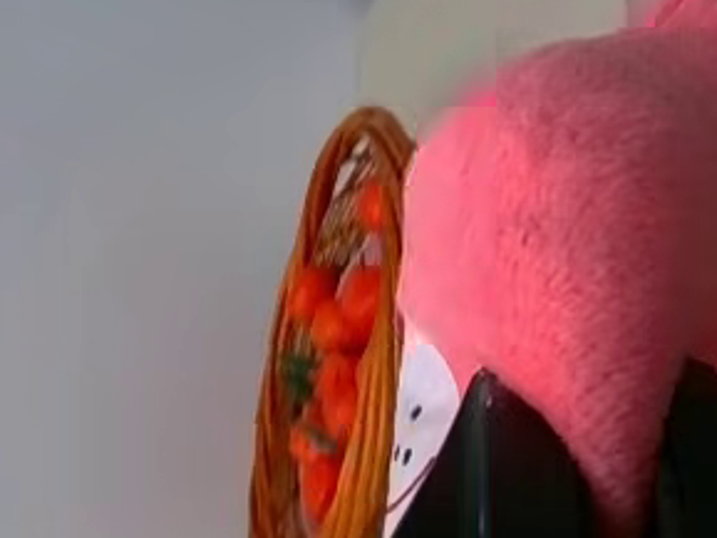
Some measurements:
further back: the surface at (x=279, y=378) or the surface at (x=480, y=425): the surface at (x=279, y=378)
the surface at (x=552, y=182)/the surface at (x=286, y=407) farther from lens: the surface at (x=286, y=407)
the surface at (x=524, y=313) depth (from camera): 75mm
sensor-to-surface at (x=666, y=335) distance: 72mm
